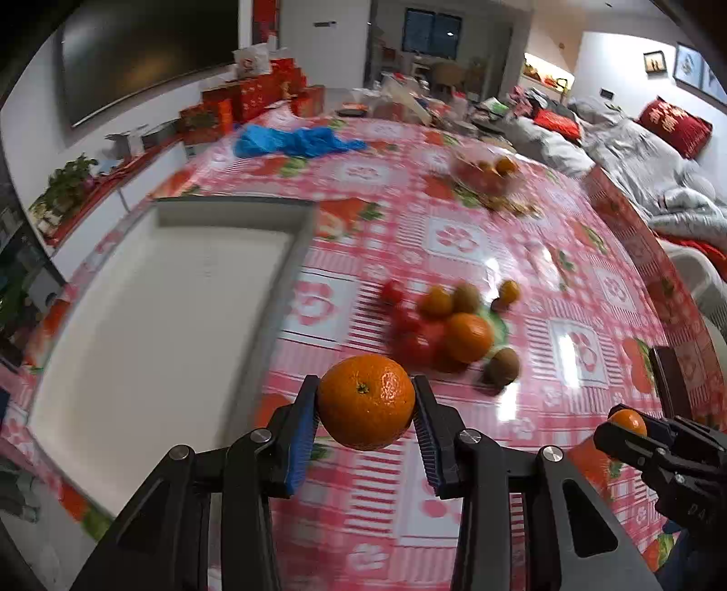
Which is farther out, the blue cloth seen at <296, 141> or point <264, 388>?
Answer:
the blue cloth seen at <296, 141>
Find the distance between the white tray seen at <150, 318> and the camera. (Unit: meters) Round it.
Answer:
0.19 m
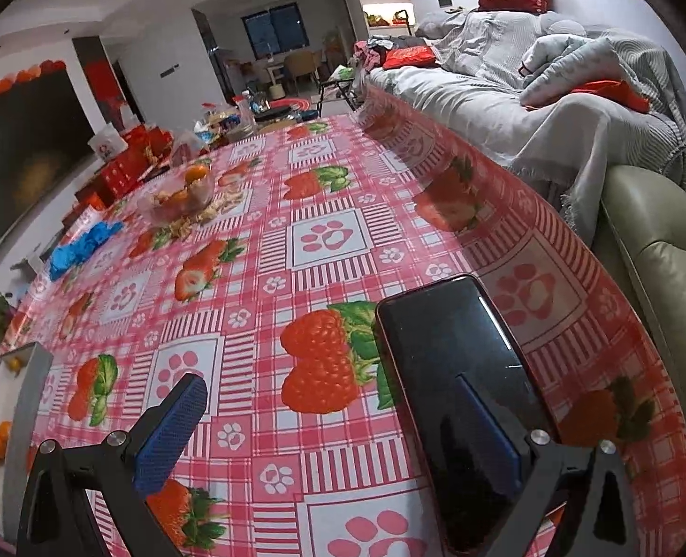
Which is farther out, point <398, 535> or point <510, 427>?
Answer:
point <398, 535>
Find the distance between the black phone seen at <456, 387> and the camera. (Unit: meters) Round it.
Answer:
0.10 m
